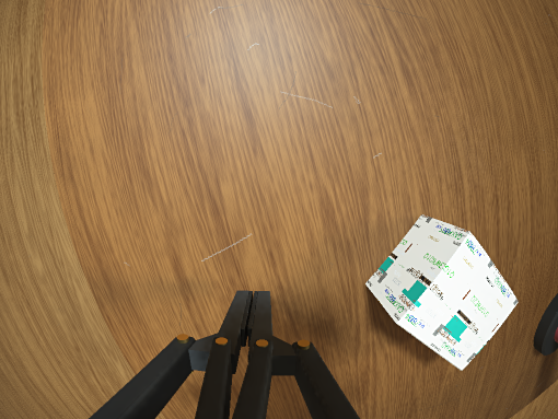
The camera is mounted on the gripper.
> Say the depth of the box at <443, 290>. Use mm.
122
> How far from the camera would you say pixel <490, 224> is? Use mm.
176
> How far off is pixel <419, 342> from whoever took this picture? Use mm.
190
